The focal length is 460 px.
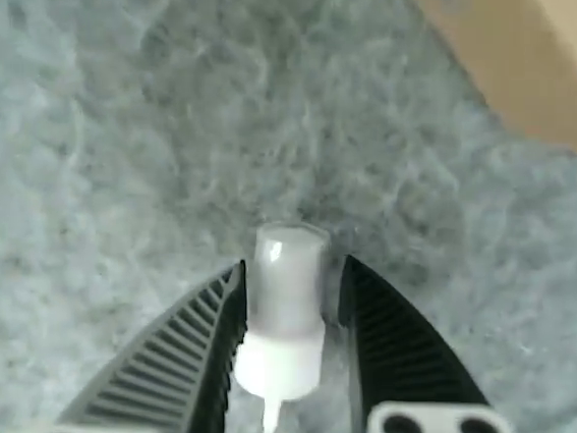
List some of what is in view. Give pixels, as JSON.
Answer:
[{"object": "cardboard box", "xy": [542, 50]}]

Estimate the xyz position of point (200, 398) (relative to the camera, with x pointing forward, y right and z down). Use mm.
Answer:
(85, -16, 34)

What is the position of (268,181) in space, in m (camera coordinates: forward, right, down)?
(0.126, -0.006, -0.010)

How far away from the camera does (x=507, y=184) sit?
12.1cm

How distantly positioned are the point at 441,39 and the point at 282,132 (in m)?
0.045

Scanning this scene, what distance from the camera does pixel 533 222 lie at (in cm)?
12.2

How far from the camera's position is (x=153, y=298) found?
5.40 inches

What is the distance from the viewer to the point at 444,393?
0.083m

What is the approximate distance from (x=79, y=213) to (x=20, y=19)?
53 millimetres

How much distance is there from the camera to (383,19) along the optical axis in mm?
115

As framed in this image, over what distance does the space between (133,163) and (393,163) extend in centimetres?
7.1

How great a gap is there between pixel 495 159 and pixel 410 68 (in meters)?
0.032

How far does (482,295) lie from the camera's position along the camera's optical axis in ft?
0.424

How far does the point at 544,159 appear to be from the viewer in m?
0.119

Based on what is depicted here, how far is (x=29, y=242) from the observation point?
0.448ft
